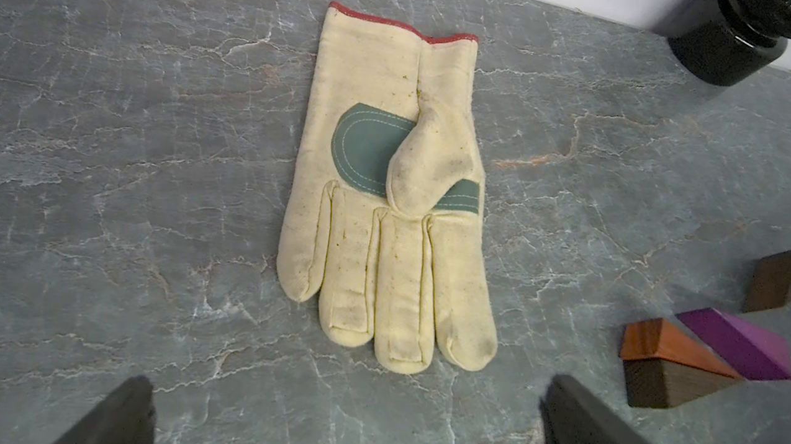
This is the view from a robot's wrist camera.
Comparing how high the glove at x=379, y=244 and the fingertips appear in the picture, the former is higher.
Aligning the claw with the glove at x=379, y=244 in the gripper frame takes 2.4cm to the right and 7.4cm down.
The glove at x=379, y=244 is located 17.1cm from the end effector's fingertips.
